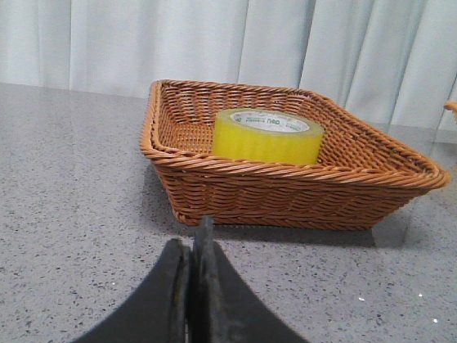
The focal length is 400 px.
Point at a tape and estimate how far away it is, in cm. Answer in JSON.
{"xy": [248, 134], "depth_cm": 37.7}
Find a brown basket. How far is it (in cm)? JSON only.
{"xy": [367, 173], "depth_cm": 29.1}
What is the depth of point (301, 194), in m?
0.300
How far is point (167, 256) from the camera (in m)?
0.109
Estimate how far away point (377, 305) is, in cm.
25.7
